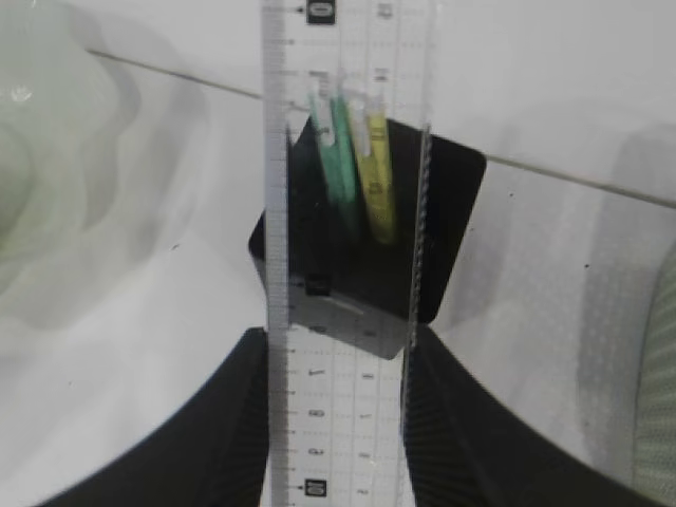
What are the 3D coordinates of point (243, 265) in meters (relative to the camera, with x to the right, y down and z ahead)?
(-0.055, 0.019, 0.295)

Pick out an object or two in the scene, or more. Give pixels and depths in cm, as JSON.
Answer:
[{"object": "ruler", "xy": [344, 263], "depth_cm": 10.3}]

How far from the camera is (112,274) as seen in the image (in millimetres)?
292

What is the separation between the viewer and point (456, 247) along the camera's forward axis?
0.195 meters

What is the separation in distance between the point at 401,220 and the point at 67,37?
0.853 ft

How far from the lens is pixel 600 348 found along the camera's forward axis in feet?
0.931

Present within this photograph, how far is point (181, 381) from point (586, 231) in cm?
24.4

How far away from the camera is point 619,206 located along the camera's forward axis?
31.2cm

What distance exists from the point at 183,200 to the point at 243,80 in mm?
90

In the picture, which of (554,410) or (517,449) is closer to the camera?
(517,449)

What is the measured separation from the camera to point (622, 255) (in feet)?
0.992

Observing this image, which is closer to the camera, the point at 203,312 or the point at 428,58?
the point at 428,58

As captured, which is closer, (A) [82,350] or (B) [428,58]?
(B) [428,58]

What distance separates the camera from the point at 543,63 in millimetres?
346

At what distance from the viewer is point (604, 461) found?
0.866 feet

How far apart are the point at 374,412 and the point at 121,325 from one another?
0.693 ft

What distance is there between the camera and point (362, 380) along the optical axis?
11.0 cm

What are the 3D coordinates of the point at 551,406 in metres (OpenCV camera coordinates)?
(0.111, 0.091, 0.273)
